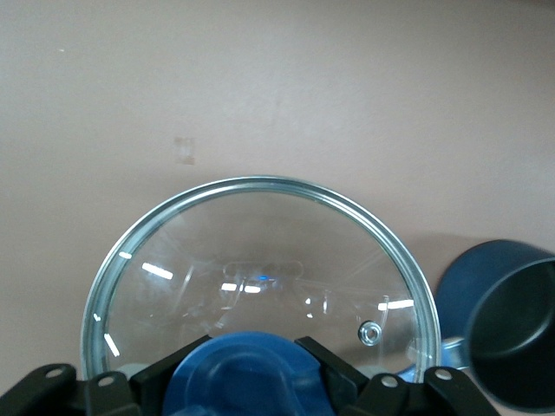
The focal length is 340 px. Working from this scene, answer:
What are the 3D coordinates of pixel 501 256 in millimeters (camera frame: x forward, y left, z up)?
(351, -234, -48)

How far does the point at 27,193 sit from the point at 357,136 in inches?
14.71

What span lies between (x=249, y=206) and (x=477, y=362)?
1.093ft

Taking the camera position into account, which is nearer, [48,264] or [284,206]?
[284,206]

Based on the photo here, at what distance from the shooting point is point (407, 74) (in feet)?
1.169

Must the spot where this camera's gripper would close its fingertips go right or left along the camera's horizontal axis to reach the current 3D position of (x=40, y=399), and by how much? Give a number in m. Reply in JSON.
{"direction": "left", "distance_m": 0.057}

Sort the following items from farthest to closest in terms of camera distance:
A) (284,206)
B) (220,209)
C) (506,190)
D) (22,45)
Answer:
(506,190)
(22,45)
(284,206)
(220,209)

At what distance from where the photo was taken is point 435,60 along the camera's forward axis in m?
0.354

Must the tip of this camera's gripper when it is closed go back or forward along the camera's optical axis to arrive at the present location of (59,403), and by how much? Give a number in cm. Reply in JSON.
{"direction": "back", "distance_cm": 6.8}

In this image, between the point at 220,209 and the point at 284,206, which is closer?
the point at 220,209

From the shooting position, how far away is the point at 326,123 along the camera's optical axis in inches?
14.37

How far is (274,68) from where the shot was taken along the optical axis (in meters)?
0.352

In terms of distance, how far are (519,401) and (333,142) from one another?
0.339 m

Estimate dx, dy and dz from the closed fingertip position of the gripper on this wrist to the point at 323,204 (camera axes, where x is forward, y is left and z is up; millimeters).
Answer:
(2, -32, 66)

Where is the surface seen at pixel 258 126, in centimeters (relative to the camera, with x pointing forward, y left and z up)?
(36.4, 2.3, 9.2)

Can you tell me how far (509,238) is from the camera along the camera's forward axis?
397mm

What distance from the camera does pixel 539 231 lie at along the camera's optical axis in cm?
39.6

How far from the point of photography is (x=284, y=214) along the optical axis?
0.322 meters

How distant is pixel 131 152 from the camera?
36.6 centimetres

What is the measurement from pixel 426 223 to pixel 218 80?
28.2 cm

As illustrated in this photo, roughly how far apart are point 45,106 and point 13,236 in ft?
0.506

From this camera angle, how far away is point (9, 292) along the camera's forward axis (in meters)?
0.396

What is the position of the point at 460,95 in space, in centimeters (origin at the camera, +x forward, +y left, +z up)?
(36.2, -19.5, 12.6)

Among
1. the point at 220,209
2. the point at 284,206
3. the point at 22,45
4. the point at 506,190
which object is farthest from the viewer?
the point at 506,190

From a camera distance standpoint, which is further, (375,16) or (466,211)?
(466,211)

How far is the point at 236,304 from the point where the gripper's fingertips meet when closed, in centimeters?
16.3

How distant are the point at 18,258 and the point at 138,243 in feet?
1.079
